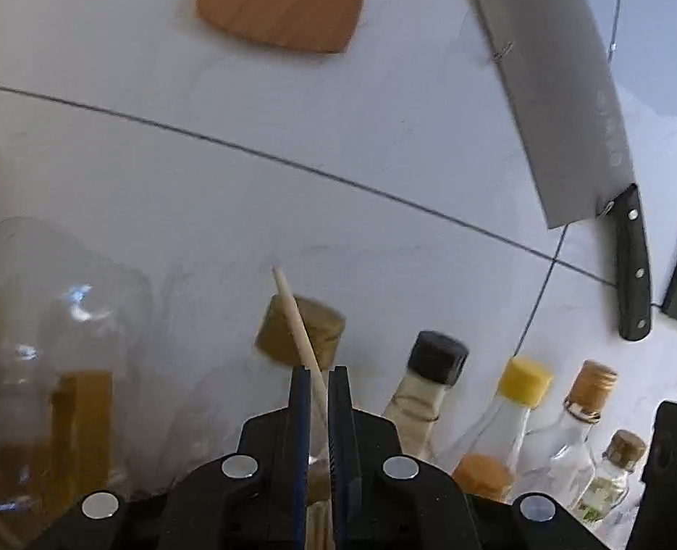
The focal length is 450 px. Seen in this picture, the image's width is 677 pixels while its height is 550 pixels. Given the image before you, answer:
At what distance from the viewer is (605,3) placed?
9.80 inches

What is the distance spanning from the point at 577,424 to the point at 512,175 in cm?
18.1

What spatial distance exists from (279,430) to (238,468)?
0.02 meters

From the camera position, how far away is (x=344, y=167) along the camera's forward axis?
0.26 m

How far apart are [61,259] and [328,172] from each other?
181mm

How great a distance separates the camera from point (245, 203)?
10.18 inches

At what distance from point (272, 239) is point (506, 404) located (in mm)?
176

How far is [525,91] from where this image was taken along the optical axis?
256 mm

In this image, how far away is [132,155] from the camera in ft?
0.80

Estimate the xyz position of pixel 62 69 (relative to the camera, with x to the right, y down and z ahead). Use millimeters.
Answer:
(-174, -131, 222)

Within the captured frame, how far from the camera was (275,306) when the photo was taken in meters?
0.18

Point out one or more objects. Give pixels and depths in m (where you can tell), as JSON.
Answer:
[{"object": "cleaver", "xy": [563, 88], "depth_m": 0.252}, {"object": "loose chopstick", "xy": [297, 331]}]

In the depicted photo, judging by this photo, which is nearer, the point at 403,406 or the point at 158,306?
the point at 403,406

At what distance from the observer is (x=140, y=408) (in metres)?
0.28

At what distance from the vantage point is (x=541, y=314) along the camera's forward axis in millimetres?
301

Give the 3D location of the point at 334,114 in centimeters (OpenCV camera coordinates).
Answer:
(-0.2, -9.4, 25.2)

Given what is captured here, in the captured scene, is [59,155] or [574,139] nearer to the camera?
[59,155]
